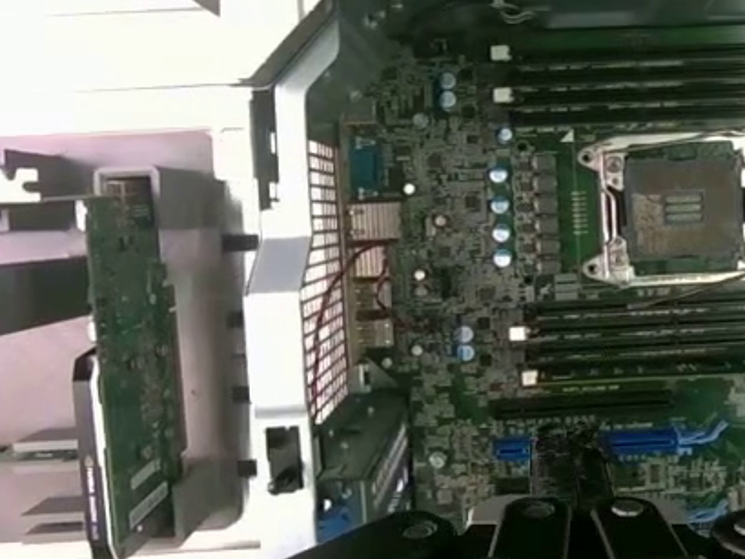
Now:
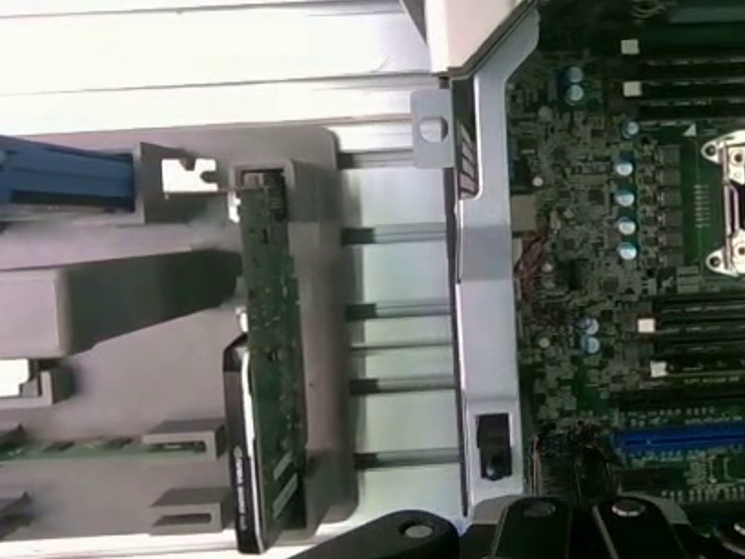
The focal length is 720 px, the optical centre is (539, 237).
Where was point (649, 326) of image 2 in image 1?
[520, 334]
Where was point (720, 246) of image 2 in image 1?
[598, 253]
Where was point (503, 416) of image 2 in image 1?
[294, 429]
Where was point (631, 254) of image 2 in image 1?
[505, 261]
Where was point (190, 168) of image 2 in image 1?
[11, 178]
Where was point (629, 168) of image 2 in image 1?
[502, 175]
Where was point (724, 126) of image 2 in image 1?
[602, 132]
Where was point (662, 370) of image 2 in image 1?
[533, 378]
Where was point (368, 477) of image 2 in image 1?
[251, 485]
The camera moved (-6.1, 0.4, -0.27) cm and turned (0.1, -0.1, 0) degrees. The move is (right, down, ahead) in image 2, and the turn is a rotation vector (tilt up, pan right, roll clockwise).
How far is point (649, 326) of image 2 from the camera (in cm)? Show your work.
In image 1: (520, 334)
Lens distortion: small
Without the rotation = (520, 334) rotated by (-0.1, 0.1, 0) degrees = (521, 335)
Disparity in x = 521 − 649 = -128 px
Pixels from centre = 521 − 539 = -18 px
Depth = (focal length × move right − pixels from centre × move ahead) ÷ disparity = (720 × (-6.1) − (-18) × (-0.27)) ÷ (-128) = (-4392 − 4.86) ÷ (-128) = -4396.86 ÷ (-128) = 34.4 cm
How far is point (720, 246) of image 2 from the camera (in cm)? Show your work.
In image 1: (598, 253)
Lens distortion: small
Without the rotation = (598, 253) rotated by (-0.1, 0.1, 0) degrees = (599, 254)
Disparity in x = 599 − 720 = -121 px
Pixels from centre = 599 − 539 = 60 px
Depth = (focal length × move right − pixels from centre × move ahead) ÷ disparity = (720 × (-6.1) − 60 × (-0.27)) ÷ (-121) = (-4392 − (-16.2)) ÷ (-121) = -4375.8 ÷ (-121) = 36.2 cm
